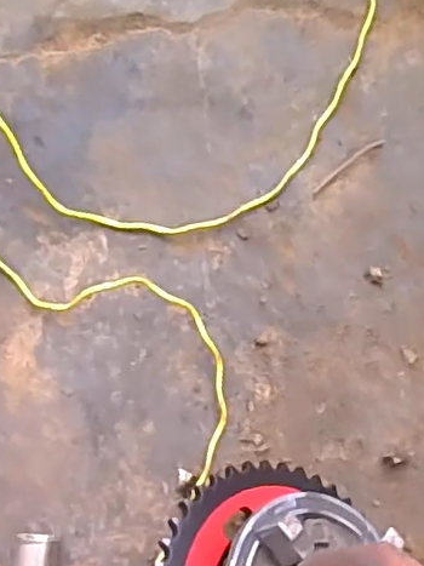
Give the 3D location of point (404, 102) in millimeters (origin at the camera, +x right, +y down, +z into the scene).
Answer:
(130, -121, 499)

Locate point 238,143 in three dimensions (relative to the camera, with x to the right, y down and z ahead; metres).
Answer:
(0.017, -0.093, 0.490)

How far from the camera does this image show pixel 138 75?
1.627ft

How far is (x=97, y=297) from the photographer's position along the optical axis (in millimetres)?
462

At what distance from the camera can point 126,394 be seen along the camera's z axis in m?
0.448

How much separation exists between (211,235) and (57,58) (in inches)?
6.38

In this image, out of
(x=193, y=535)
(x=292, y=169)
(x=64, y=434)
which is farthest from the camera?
(x=292, y=169)

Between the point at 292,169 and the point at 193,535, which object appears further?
the point at 292,169

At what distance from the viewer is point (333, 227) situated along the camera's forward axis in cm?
47.6

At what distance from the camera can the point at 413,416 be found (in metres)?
0.450

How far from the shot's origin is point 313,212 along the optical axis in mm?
479

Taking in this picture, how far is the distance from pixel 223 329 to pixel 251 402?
0.051 meters

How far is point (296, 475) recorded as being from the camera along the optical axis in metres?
0.416

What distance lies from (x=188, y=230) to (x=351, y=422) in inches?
6.38

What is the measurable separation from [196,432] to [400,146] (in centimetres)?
23.4

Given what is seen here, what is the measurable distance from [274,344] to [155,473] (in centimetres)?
11.1

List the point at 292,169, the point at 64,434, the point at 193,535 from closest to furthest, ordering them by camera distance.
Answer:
the point at 193,535 → the point at 64,434 → the point at 292,169

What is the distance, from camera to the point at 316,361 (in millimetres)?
456

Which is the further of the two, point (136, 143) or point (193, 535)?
point (136, 143)

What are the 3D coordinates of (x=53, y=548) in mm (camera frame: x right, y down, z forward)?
(-94, 158, 410)

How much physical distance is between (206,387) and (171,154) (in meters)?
0.159

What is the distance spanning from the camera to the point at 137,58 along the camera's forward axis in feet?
1.632

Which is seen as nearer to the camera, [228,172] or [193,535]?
[193,535]
